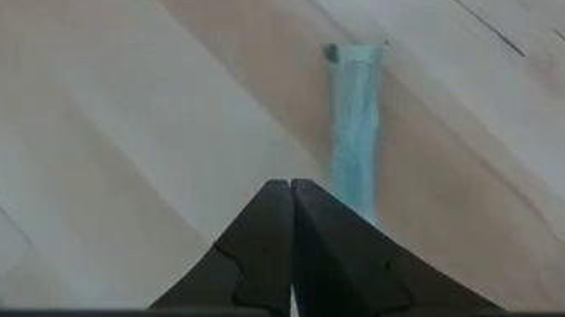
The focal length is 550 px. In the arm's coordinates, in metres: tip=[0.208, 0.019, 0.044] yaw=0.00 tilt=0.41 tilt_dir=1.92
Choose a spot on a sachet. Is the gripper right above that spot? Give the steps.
Sachet: at (351, 120)
Spot straight below the gripper: (301, 171)
Gap right in the picture ≈ 0.016 m
Gap up in the picture ≈ 0.016 m
Picture right, in the arm's axes = (cos(yaw), sin(yaw)) = (cos(0.00), sin(0.00)) = (1.000, 0.000)
Picture up, in the arm's axes = (-sin(yaw), cos(yaw)) = (0.000, 1.000)
Move = gap right × picture right + gap up × picture up = 0.016 × (1.000, 0.000) + 0.016 × (0.000, 1.000) = (0.016, 0.016) m
Goal = tip + move = (0.208, 0.019) + (0.016, 0.016) = (0.224, 0.035) m
Distance to move = √(0.016² + 0.016²) = 0.023 m
Lined up (within 0.02 m)? 0.023 ≥ 0.02, so no
